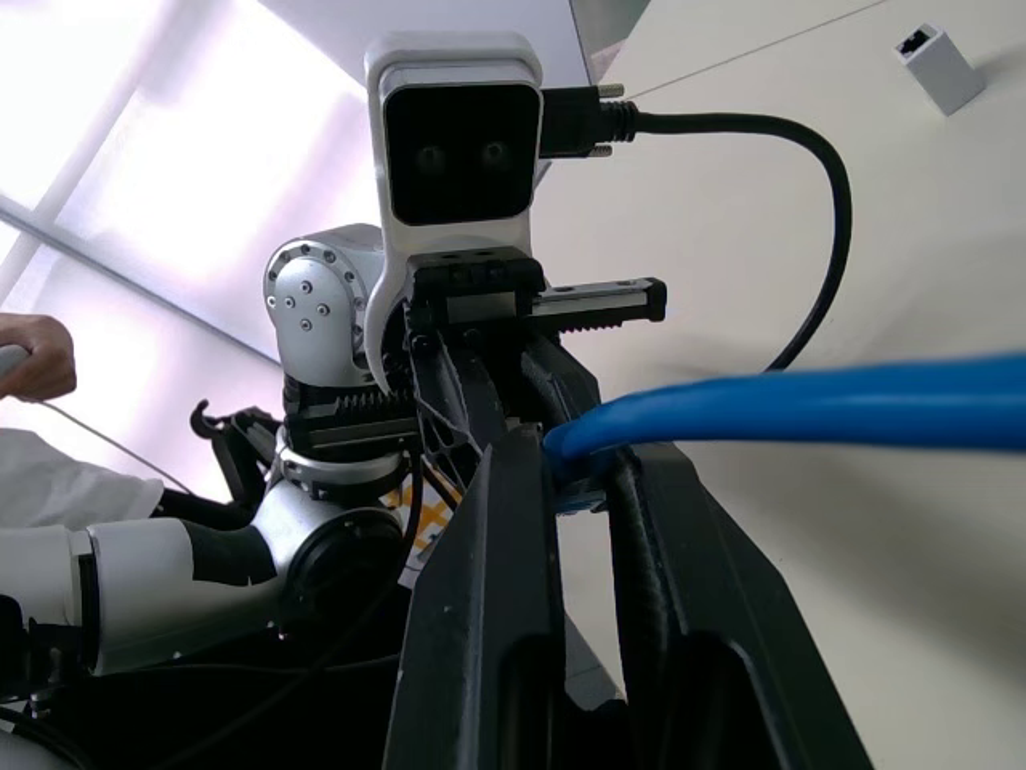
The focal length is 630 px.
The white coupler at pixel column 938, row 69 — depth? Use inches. 10.5 inches.
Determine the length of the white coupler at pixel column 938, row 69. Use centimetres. close to 3.9 centimetres
